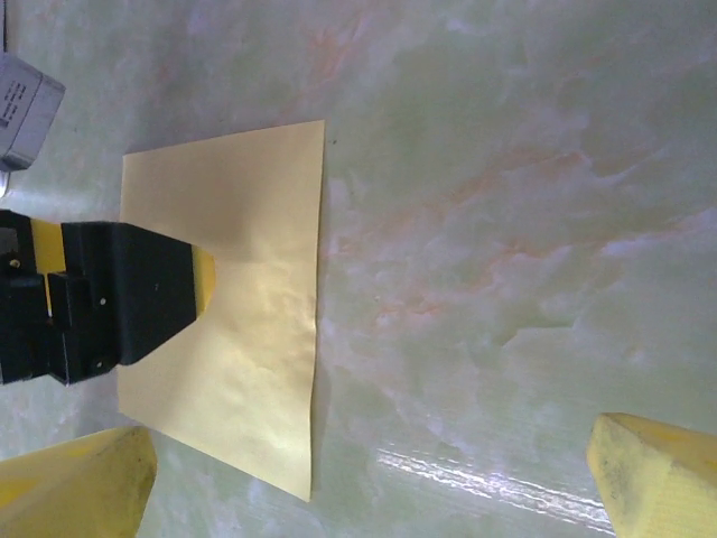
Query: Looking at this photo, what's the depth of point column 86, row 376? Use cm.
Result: 17.1 cm
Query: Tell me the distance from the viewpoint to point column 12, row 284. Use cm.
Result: 16.2 cm
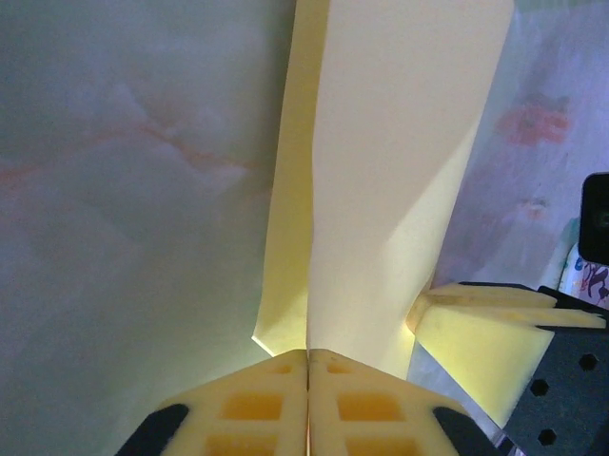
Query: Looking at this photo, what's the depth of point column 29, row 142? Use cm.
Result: 5.4 cm
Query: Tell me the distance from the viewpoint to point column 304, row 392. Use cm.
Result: 6.9 cm
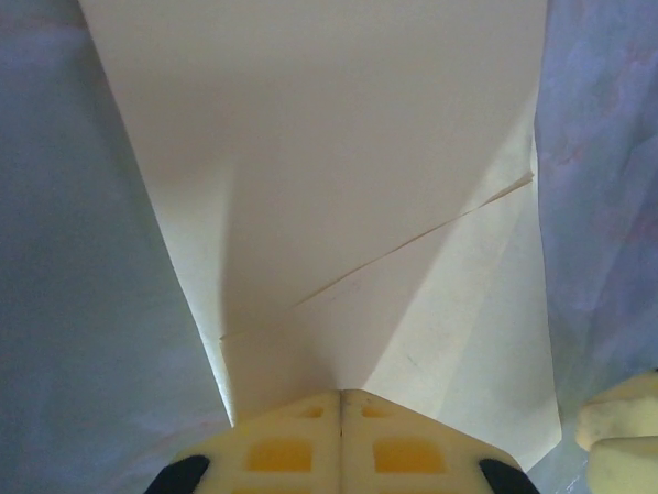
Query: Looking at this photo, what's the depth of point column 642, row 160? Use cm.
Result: 15.3 cm
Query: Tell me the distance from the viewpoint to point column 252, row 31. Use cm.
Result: 7.3 cm
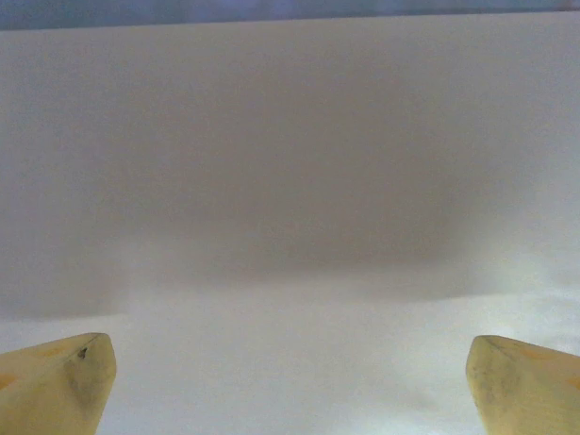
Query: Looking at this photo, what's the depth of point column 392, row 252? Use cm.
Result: 10.4 cm
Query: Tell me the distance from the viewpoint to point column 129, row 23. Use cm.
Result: 8.2 cm
